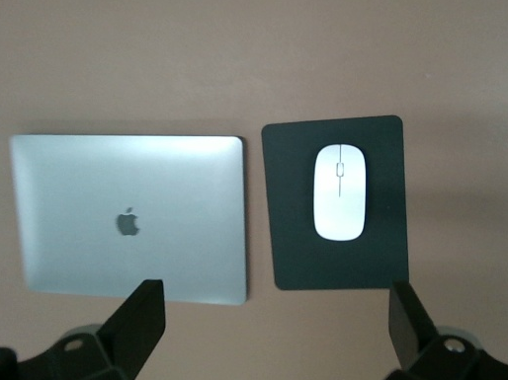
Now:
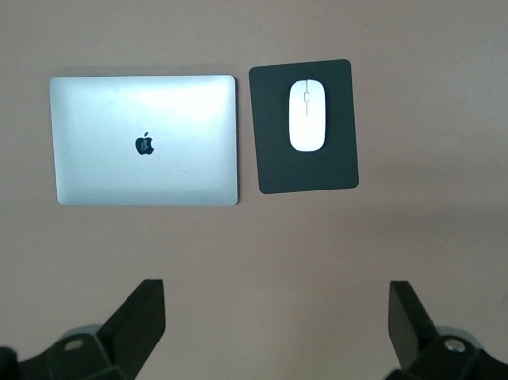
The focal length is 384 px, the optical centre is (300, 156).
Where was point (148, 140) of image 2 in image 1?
[132, 218]
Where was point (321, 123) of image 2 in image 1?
[359, 207]
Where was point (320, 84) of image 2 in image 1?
[359, 151]
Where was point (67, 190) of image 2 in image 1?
[36, 274]
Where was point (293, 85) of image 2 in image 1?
[321, 151]
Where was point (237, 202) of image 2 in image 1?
[245, 300]
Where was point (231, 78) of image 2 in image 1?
[237, 140]
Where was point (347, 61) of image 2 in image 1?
[397, 118]
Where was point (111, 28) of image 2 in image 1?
[83, 71]
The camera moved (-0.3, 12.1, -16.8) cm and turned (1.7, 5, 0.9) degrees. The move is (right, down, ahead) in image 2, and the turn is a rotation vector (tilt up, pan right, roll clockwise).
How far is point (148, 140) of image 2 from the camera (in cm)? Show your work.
Same point in image 1: (132, 218)
Lens distortion: small
With the camera's turn undone = (132, 218) rotated by (-1.7, -5, -0.9) degrees = (90, 236)
Parallax in y = 236 - 140 = 96 px
Pixels from centre = 236 - 156 = 80 px
Depth = (focal length * move down - pixels from centre * move ahead) / parallax = (384 * 12.1 - 80 * (-16.8)) / 96 = (4646.4 - (-1344)) / 96 = 5990.4 / 96 = 62.4 cm
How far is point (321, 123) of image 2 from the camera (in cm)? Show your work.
Same point in image 1: (359, 207)
Lens distortion: small
With the camera's turn undone = (359, 207) rotated by (-1.7, -5, -0.9) degrees = (326, 217)
Parallax in y = 217 - 123 = 94 px
Pixels from centre = 217 - 156 = 61 px
Depth = (focal length * move down - pixels from centre * move ahead) / parallax = (384 * 12.1 - 61 * (-16.8)) / 94 = (4646.4 - (-1024.8)) / 94 = 5671.2 / 94 = 60.3 cm
